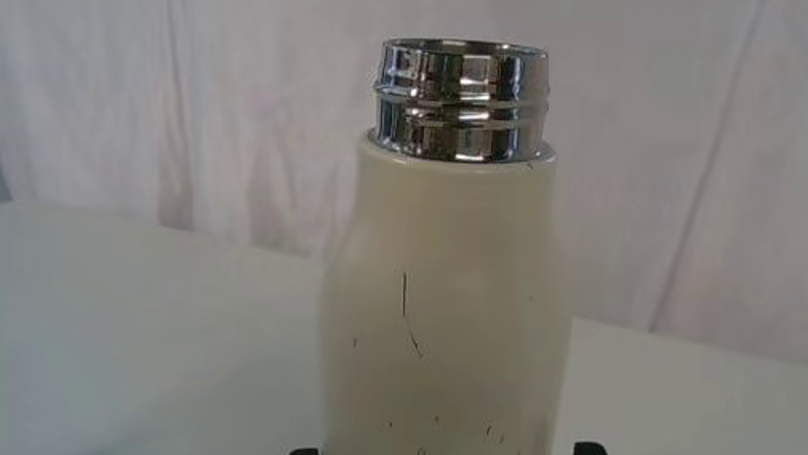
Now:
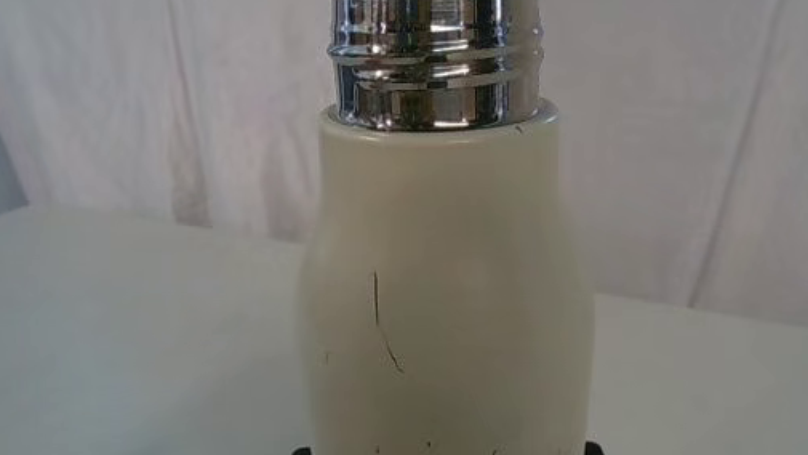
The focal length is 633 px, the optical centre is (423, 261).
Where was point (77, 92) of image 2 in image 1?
[71, 92]
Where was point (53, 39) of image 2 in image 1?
[51, 40]
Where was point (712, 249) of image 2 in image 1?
[673, 278]
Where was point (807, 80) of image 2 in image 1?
[763, 128]
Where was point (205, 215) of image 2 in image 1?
[190, 220]
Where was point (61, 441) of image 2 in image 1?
[47, 428]
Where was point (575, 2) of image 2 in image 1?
[557, 41]
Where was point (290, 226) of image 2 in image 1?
[274, 235]
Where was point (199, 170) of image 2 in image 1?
[187, 176]
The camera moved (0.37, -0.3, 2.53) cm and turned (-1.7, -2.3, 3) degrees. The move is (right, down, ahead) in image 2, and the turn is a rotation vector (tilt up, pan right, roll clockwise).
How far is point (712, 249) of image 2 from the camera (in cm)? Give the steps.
In image 1: (673, 278)
Lens distortion: small
With the camera's turn undone = (673, 278) rotated by (1.7, 2.3, -3) degrees = (703, 245)
Shift in x = 703 − 712 = -9 px, too small to triangulate
Estimated depth ≈ 47.9 cm
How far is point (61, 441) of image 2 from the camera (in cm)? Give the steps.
In image 1: (47, 428)
Lens distortion: small
With the camera's turn undone = (47, 428) rotated by (1.7, 2.3, -3) degrees = (92, 423)
Shift in x = 92 − 61 = 31 px
Pixels from centre = 92 − 423 = -331 px
Depth = (focal length × move right − pixels from centre × move ahead) ÷ shift = (633 × 0.37 − (-331) × 2.53) ÷ 31 = (234.21 − (-837.43)) ÷ 31 = 1071.64 ÷ 31 = 34.6 cm
